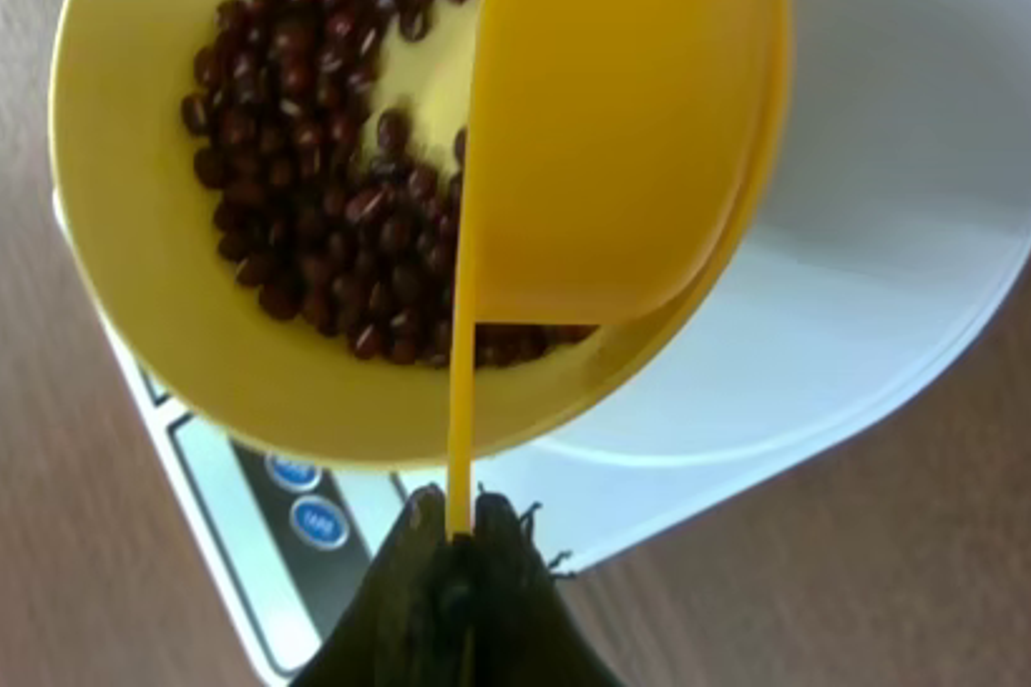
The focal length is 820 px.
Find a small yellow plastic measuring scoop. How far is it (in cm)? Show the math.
Location: (629, 21)
Edges: (468, 147), (743, 175)
Size in the image = √((743 - 468)² + (175 - 147)²) = 276 px
Real size ≈ 3.5 cm
Depth = focal length · real size / size in the image = 820 · 3.5 / 276 = 10.4 cm
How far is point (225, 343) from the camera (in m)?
0.14
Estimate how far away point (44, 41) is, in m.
0.25
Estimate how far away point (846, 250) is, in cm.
14.0
